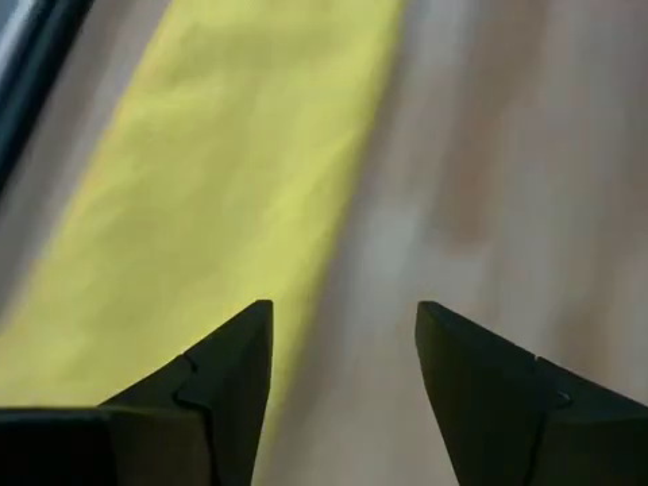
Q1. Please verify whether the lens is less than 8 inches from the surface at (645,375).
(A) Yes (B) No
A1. B

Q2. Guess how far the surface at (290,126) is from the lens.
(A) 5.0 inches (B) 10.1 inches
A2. B

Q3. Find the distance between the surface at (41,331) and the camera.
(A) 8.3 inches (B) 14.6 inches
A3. A

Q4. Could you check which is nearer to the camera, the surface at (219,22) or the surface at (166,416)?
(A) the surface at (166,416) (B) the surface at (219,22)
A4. A

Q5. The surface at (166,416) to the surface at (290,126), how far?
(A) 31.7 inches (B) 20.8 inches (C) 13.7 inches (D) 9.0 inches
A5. D

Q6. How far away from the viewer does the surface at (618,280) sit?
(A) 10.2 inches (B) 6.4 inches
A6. A

